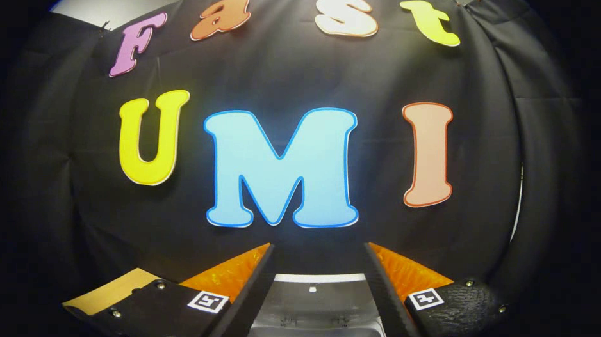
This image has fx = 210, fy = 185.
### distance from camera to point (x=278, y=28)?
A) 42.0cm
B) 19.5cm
A

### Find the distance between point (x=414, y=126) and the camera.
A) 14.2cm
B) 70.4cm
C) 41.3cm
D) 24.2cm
C

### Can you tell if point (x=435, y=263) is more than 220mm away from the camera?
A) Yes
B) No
A

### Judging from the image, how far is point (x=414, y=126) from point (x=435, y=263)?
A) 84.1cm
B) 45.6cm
B

